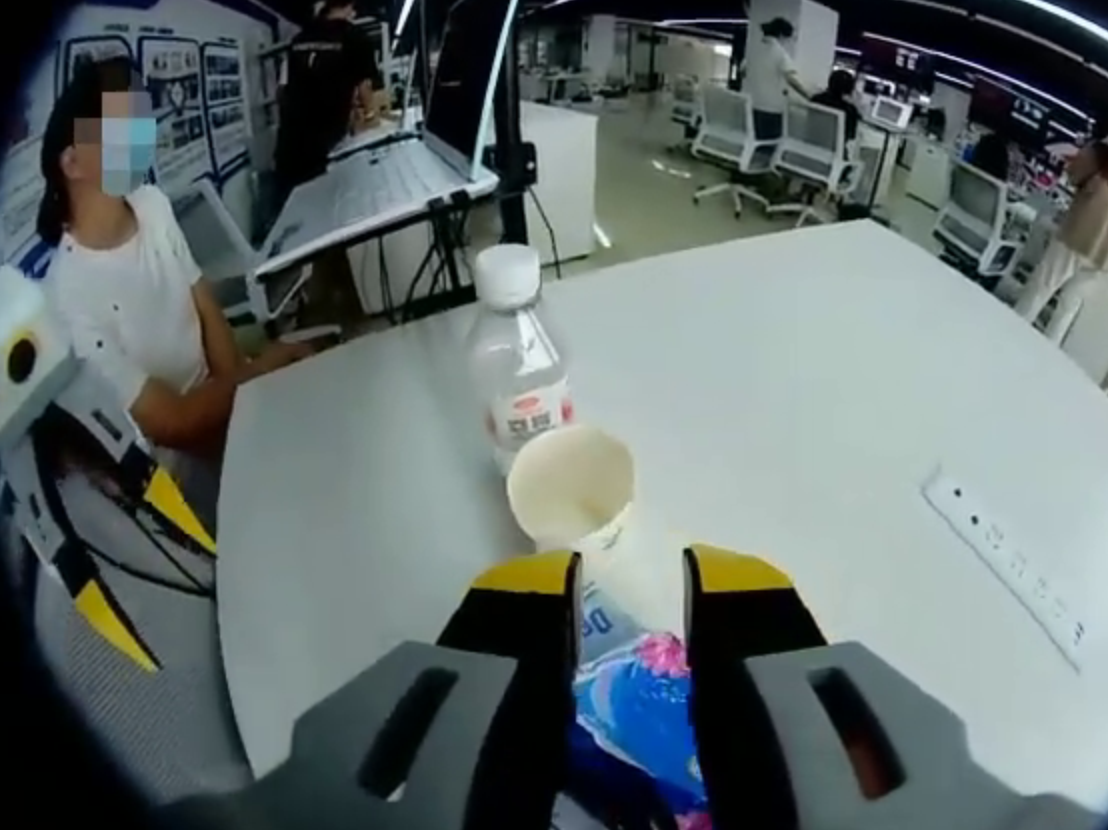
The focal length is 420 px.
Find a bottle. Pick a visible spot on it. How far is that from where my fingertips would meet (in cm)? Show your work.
Where the fingertips would meet: at (654, 531), depth ≈ 12.8 cm
Bottle: at (513, 349), depth ≈ 20.6 cm
Forward = object depth - fingertip depth = 20.6 - 12.8 = 7.8 cm
Right of the fingertips ≈ -6.4 cm
Down from the fingertips ≈ -6.0 cm
Distance = √(forward² + right² + down²) = √(7.8² + (-6.4)² + (-6.0)²) = 11.7 cm
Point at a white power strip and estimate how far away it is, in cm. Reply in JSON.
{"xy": [949, 495], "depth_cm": 27.8}
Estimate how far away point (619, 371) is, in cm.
39.5
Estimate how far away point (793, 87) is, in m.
2.37
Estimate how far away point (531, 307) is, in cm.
20.3
